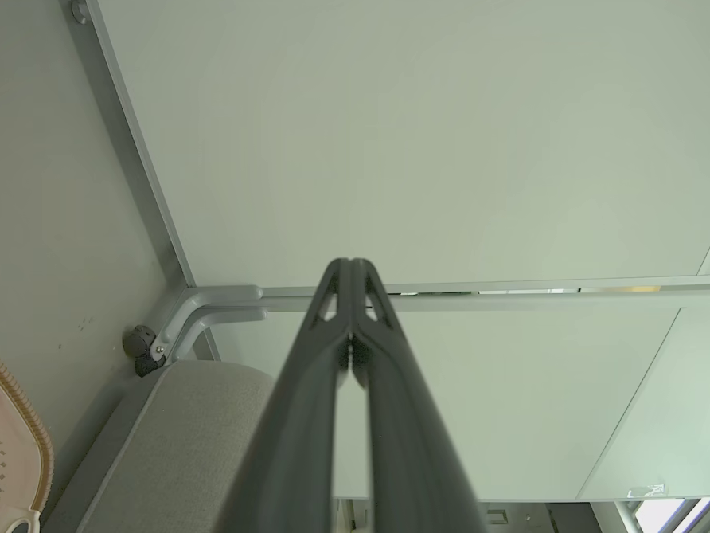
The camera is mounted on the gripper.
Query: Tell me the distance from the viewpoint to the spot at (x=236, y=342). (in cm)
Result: 102.8 cm
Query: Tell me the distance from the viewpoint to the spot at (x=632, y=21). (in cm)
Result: 58.2 cm
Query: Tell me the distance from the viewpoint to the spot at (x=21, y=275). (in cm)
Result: 53.9 cm
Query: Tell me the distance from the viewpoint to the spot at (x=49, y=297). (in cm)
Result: 59.1 cm
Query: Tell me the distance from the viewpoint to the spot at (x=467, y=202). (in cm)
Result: 77.9 cm
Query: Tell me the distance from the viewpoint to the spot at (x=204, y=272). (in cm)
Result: 90.4 cm
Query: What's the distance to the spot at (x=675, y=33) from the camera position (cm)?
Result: 58.8 cm
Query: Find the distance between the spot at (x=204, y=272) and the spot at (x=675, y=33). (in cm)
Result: 98.9 cm
